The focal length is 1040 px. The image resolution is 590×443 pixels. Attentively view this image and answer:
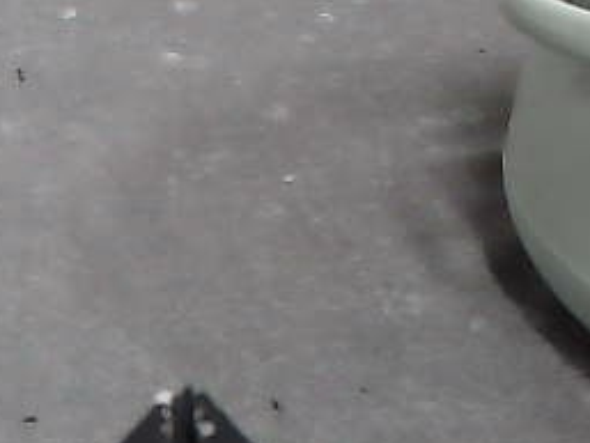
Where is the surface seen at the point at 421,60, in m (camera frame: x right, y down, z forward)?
(0.062, -0.080, 0.527)

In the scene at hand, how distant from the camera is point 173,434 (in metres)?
0.12

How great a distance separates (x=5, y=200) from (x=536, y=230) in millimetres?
197

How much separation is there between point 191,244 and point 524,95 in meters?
0.13

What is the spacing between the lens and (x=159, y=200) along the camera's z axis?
0.40m

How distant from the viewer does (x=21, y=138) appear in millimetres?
440

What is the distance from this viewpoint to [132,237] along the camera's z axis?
382mm

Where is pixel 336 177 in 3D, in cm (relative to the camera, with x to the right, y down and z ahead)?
(1.7, -1.8, 42.6)

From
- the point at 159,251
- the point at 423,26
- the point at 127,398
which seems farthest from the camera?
the point at 423,26

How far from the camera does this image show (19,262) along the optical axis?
363 mm

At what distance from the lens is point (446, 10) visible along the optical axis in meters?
0.59

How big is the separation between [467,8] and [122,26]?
0.626 feet

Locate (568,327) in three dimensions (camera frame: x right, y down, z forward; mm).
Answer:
(88, 34, 352)

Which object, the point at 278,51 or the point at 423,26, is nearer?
the point at 278,51

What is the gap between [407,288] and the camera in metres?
0.37

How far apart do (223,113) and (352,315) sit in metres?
0.15

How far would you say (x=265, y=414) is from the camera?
1.008 ft

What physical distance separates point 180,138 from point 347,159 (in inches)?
2.85

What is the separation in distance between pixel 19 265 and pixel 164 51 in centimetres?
19.3

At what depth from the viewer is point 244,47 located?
532 millimetres

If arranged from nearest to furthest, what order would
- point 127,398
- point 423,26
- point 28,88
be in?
point 127,398, point 28,88, point 423,26

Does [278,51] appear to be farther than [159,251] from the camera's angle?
Yes
